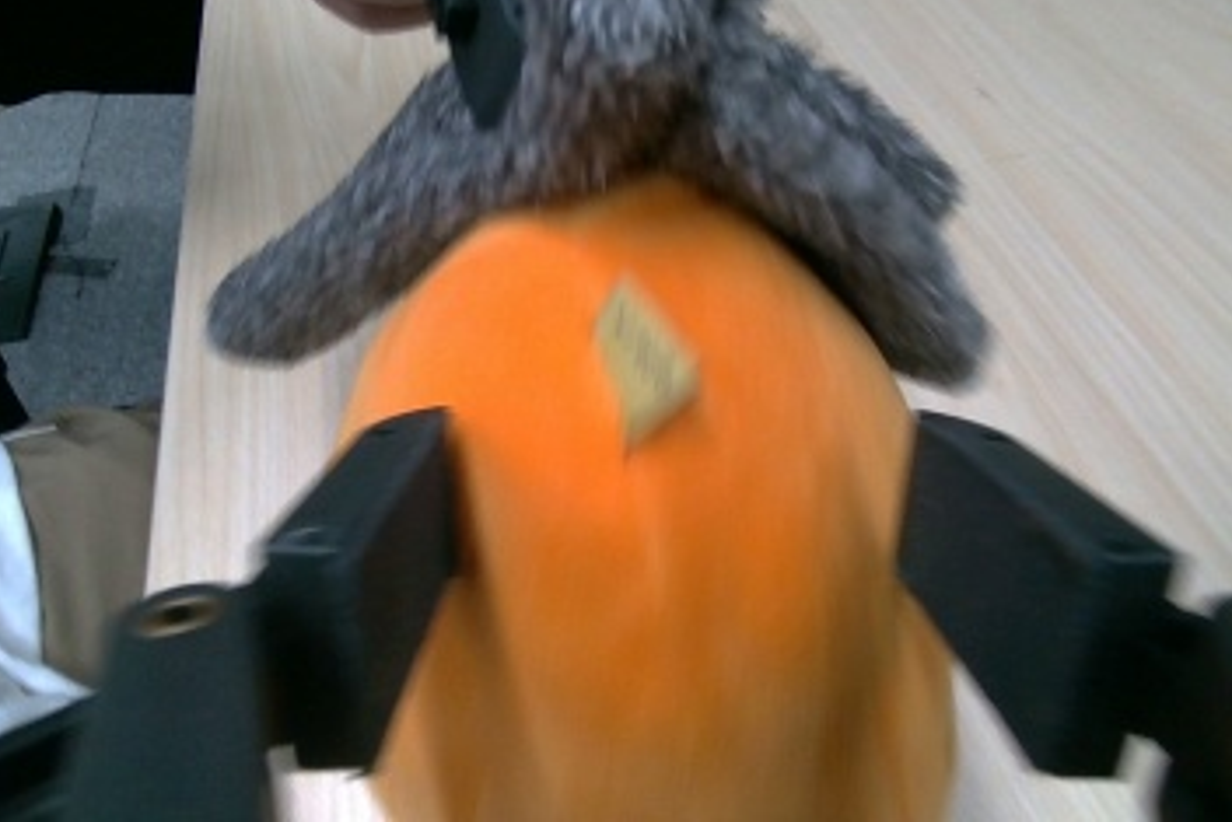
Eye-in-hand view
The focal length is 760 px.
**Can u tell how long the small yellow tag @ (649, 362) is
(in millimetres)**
21 millimetres.

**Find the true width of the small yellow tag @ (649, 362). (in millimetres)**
11 millimetres.

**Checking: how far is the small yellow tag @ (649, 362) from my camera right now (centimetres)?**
10.7 centimetres.

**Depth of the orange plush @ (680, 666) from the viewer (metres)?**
0.103 metres.

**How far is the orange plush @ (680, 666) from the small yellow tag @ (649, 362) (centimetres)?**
4.2 centimetres.

